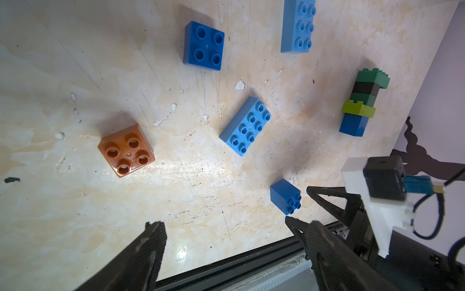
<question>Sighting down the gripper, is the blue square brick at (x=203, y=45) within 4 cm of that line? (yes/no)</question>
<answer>no</answer>
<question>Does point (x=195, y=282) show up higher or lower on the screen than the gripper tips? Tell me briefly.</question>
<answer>Point (x=195, y=282) is lower in the shot.</answer>
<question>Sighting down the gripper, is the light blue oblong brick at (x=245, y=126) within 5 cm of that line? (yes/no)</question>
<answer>yes</answer>
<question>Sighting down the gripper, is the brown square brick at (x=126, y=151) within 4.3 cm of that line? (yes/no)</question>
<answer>no</answer>
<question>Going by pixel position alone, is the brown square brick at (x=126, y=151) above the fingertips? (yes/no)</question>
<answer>Yes.</answer>
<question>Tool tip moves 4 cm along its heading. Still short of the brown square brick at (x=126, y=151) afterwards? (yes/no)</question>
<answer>yes</answer>
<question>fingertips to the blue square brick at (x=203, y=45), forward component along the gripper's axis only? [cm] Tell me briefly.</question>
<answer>Approximately 9.9 cm.</answer>
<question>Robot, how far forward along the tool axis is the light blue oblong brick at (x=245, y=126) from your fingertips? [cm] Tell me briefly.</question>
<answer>Estimated 11.6 cm.</answer>
